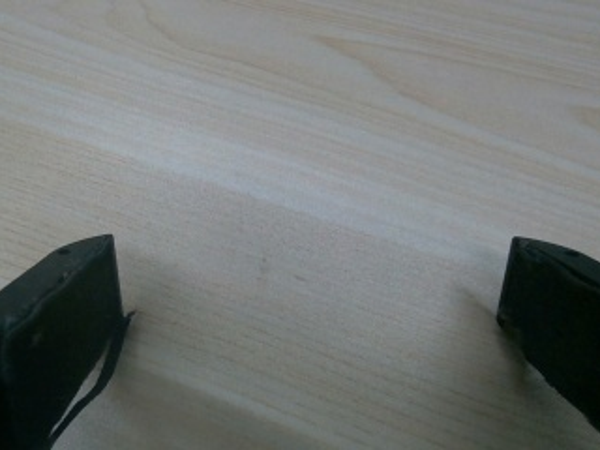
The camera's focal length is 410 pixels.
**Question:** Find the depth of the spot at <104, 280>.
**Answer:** 3.0 in

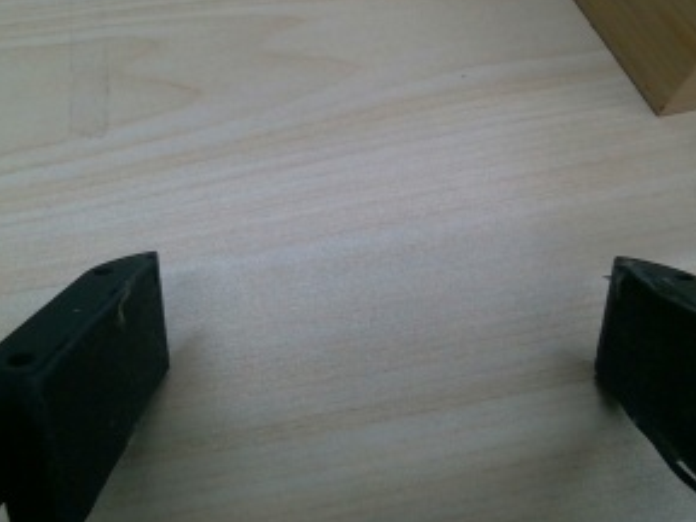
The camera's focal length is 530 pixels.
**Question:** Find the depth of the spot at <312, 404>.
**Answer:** 3.8 in

